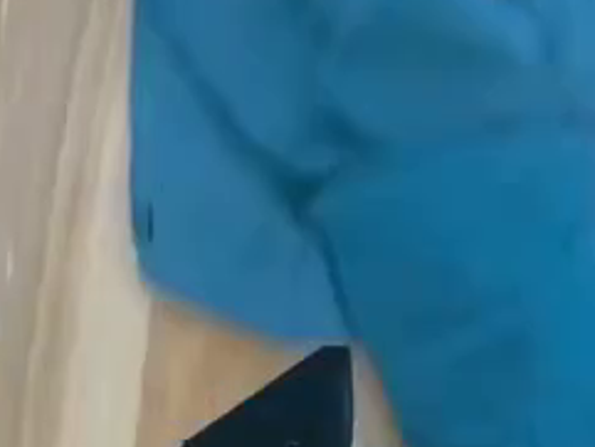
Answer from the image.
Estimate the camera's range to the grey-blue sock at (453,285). 184mm
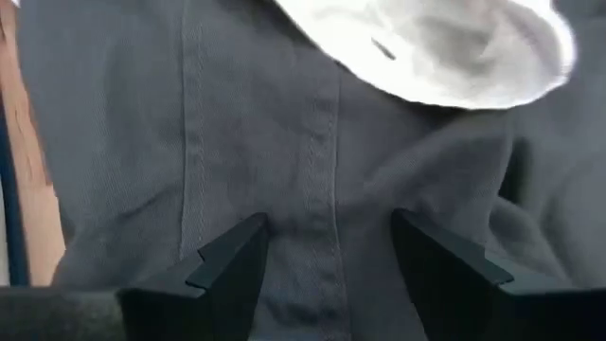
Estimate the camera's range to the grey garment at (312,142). 118mm
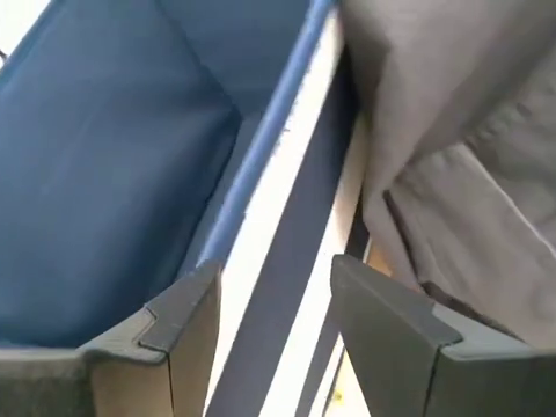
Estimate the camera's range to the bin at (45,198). 315mm
